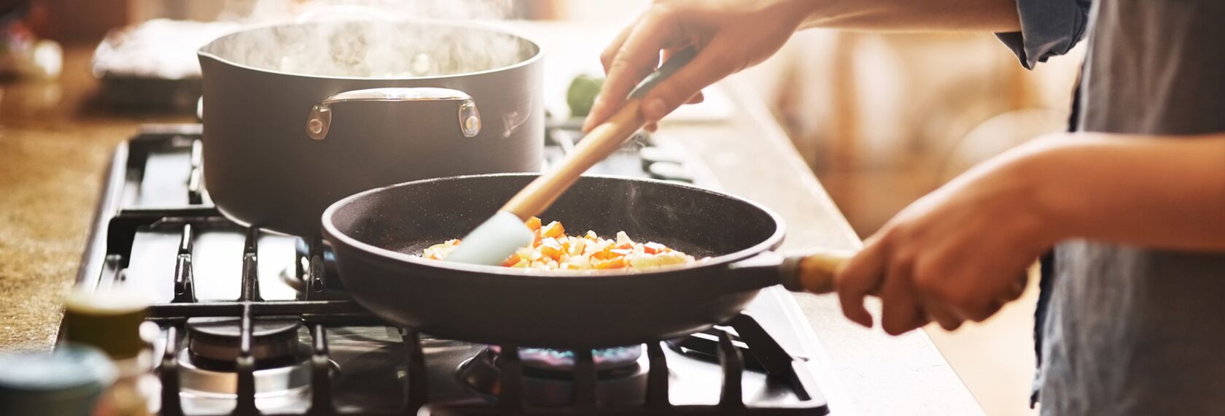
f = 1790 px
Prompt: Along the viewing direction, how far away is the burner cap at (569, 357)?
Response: 45.1 in

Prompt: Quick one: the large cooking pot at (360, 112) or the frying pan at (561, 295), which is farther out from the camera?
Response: the large cooking pot

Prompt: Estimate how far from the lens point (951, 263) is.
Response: 38.3 in

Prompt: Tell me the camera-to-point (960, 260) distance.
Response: 38.2 in

